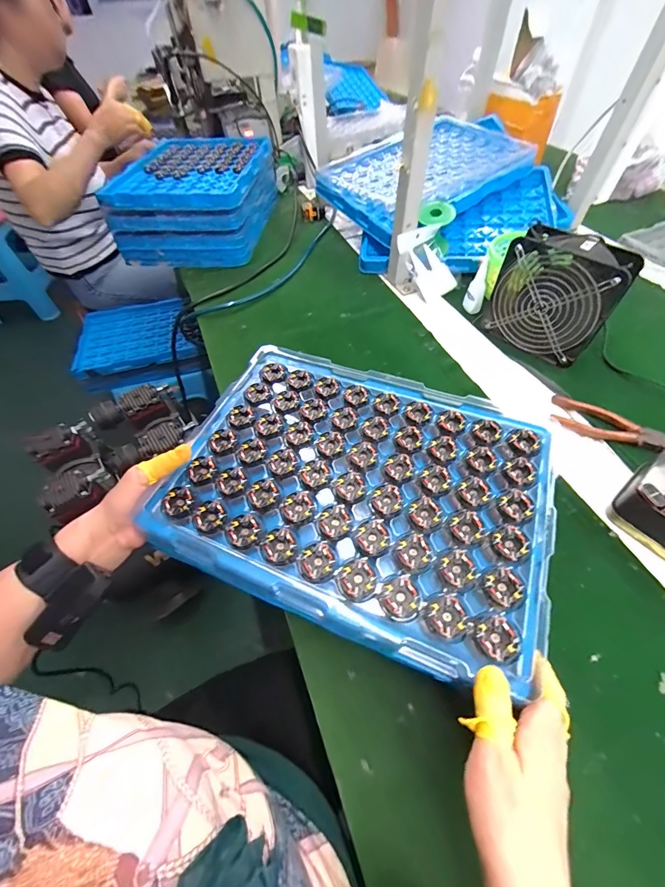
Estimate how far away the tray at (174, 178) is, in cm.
77.0
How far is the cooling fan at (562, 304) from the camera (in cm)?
49.5
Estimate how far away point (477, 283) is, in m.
0.571
